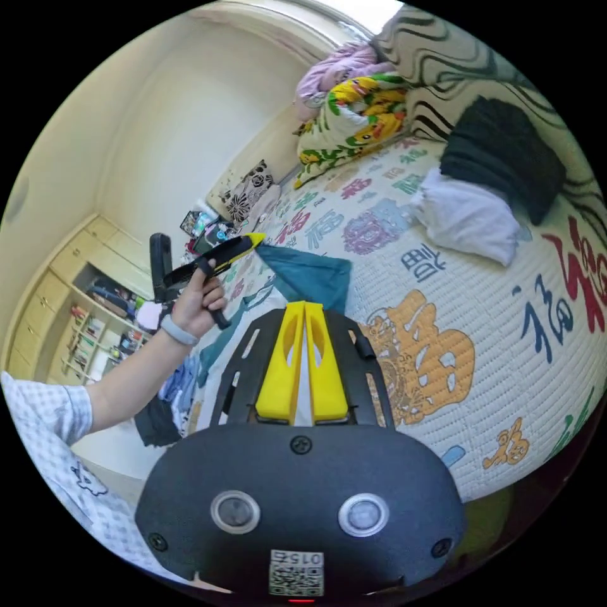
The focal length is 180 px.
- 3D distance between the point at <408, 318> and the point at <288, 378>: 18.6 cm
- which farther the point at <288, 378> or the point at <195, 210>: the point at <195, 210>
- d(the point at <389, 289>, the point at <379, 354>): 9.4 cm
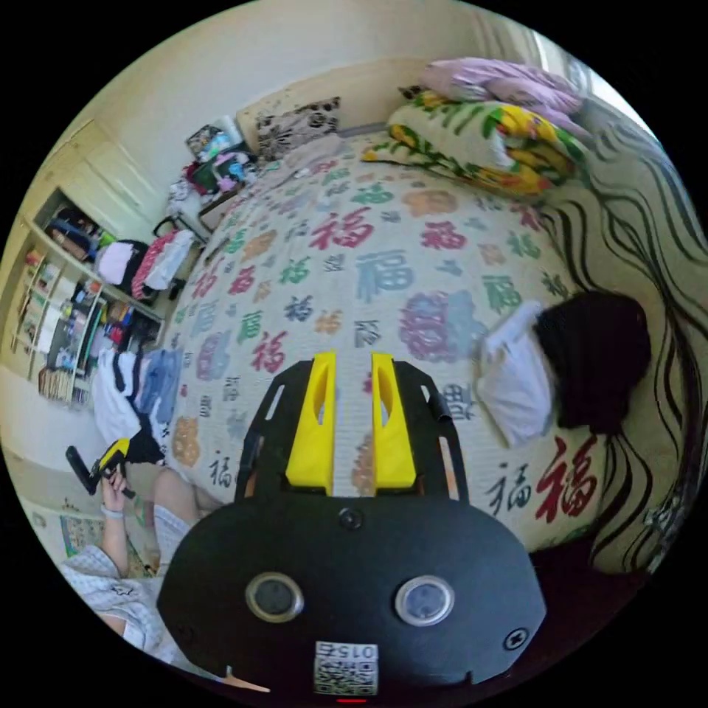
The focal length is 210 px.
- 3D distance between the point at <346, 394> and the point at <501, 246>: 50.1 cm
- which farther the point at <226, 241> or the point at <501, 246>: the point at <226, 241>
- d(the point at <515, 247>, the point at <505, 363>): 34.7 cm
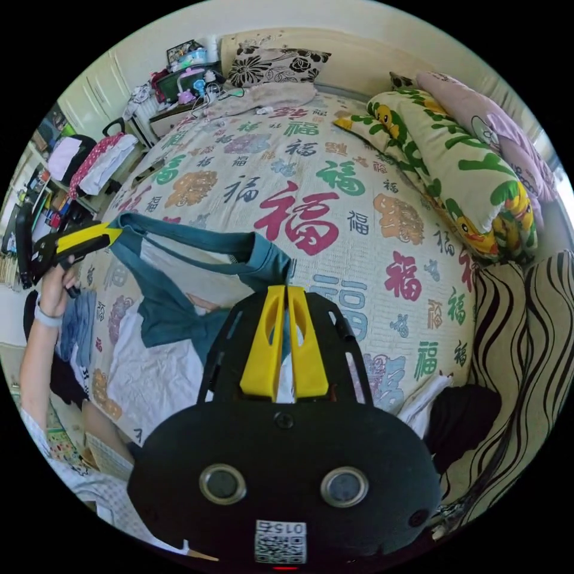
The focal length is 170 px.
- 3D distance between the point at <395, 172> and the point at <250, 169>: 47.4 cm
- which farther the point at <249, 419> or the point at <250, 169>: the point at <250, 169>
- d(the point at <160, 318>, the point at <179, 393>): 16.5 cm
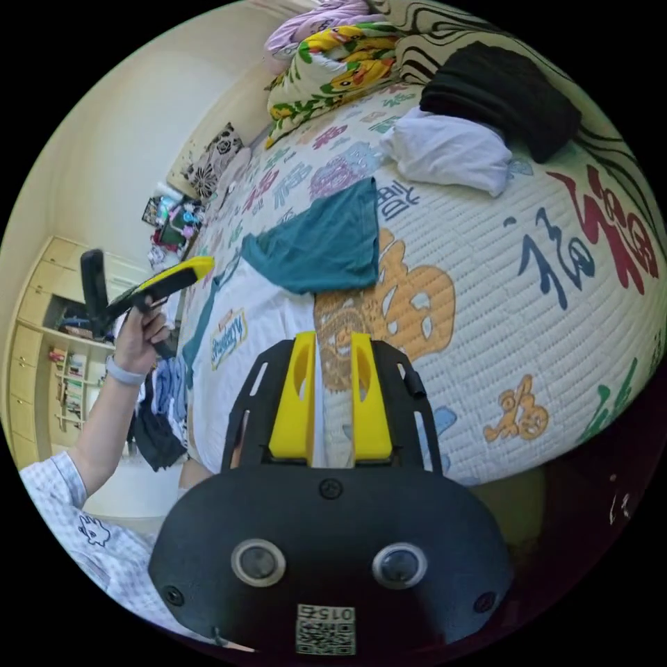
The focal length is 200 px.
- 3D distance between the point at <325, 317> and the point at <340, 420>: 10.9 cm
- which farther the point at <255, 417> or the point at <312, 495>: the point at <255, 417>
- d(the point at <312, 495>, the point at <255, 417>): 3.8 cm
